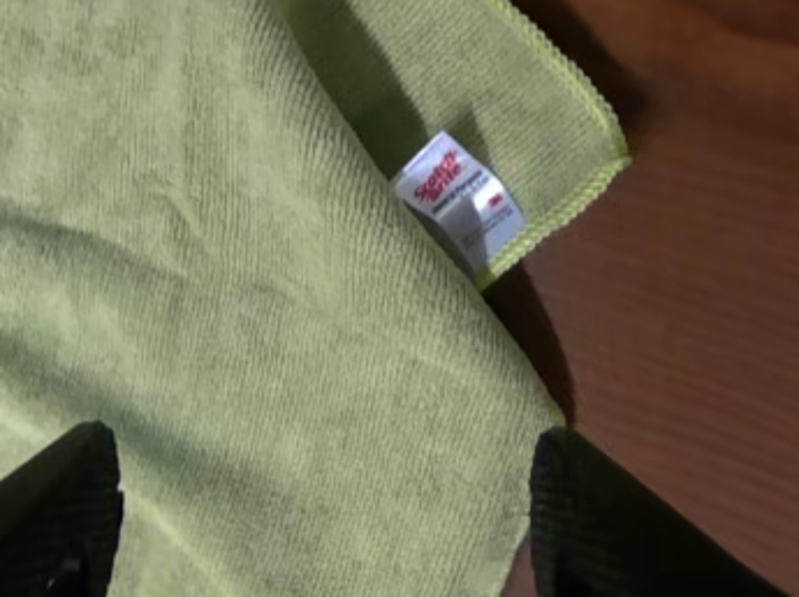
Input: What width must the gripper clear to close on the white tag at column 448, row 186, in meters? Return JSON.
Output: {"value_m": 0.022}
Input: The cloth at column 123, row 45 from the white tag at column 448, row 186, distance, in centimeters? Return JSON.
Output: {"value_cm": 10.3}
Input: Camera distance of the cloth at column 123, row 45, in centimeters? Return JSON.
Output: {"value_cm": 22.1}
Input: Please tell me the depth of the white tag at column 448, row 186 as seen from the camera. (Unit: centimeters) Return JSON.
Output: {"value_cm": 21.0}
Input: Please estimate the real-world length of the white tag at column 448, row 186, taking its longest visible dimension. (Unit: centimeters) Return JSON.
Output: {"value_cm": 3.6}
